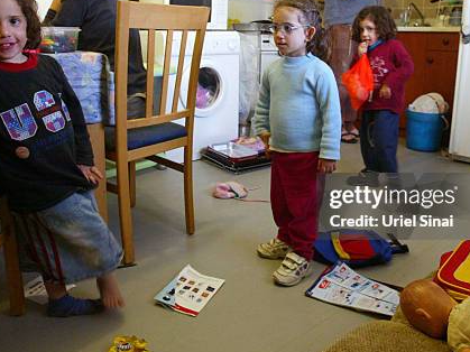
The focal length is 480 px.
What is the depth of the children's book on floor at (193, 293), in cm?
151.5
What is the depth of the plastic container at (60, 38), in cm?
145.7
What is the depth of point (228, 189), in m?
2.402
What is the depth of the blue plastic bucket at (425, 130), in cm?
331.6
